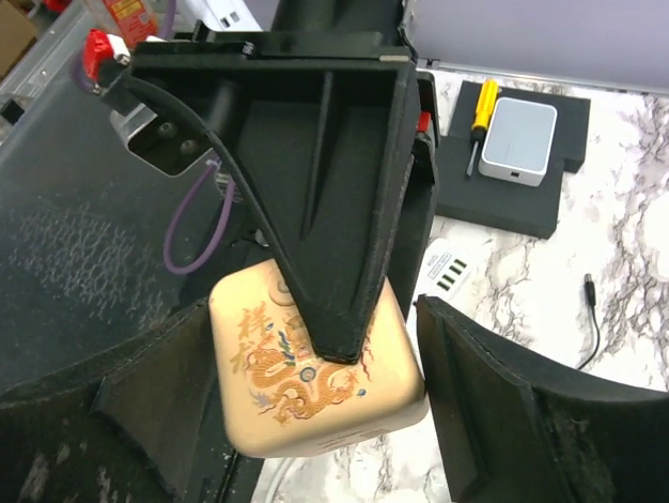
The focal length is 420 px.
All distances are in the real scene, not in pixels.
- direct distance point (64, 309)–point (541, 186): 56.6 cm.
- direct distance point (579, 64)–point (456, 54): 17.3 cm.
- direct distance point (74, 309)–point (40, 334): 4.4 cm.
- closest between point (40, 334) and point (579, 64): Point (40, 334).
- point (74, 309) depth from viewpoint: 48.4 cm.
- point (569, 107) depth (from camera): 51.2 cm.
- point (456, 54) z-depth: 63.4 cm.
